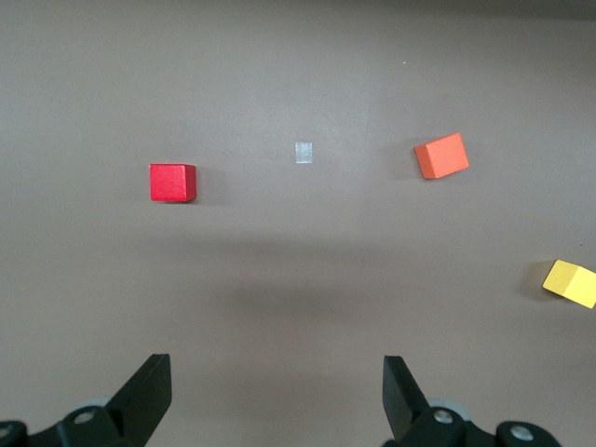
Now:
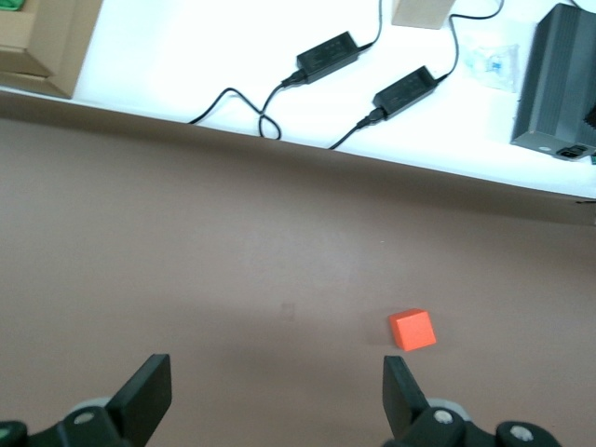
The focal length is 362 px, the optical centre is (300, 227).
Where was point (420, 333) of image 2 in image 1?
[451, 159]
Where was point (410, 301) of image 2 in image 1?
[437, 129]
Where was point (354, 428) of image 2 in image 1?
[381, 265]
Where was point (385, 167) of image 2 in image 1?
out of view
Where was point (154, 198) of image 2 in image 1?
[129, 31]
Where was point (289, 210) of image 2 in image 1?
[294, 32]
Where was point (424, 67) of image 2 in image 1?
out of view
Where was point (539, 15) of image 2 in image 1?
out of view
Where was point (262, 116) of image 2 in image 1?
out of view
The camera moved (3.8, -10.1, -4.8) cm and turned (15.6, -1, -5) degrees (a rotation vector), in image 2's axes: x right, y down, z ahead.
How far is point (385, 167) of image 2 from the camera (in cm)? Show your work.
Same point in image 1: out of view, so can't triangulate
Estimated depth: about 62.3 cm
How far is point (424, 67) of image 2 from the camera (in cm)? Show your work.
Same point in image 1: out of view, so can't triangulate
Estimated depth: about 62.2 cm
